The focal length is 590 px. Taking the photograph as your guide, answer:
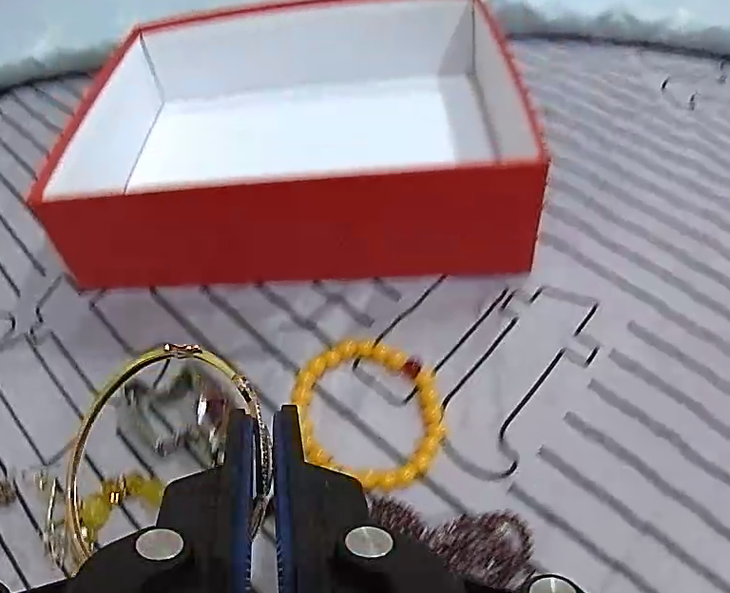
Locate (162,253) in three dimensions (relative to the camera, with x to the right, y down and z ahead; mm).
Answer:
(-93, -20, 259)

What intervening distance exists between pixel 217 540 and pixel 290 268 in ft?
0.630

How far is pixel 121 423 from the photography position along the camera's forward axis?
23.5cm

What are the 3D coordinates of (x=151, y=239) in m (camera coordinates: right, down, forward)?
(-0.095, -0.026, 0.251)

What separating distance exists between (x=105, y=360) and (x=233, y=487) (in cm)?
19.0

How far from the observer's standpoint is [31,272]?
0.295 m

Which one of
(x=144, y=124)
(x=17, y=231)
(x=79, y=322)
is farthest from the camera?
(x=144, y=124)

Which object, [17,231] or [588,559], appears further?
[17,231]

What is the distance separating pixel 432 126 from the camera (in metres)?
0.341

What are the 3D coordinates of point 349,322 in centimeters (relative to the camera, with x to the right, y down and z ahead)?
(-0.7, 1.1, 25.9)

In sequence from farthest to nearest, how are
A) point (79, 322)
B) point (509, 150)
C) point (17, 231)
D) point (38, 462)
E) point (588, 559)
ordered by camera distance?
point (17, 231), point (509, 150), point (79, 322), point (38, 462), point (588, 559)

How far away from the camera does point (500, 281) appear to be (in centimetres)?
26.6

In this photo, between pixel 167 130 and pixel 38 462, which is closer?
pixel 38 462

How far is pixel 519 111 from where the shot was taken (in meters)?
0.254

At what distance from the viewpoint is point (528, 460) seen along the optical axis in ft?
0.705

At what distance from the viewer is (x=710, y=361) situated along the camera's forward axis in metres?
0.229

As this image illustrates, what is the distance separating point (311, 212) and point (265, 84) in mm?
187

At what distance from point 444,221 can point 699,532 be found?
163 mm

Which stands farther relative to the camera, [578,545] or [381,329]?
[381,329]

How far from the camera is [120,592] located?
0.208 ft

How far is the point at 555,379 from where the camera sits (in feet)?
0.769

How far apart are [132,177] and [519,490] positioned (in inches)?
11.00

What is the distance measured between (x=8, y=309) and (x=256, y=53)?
0.744 ft
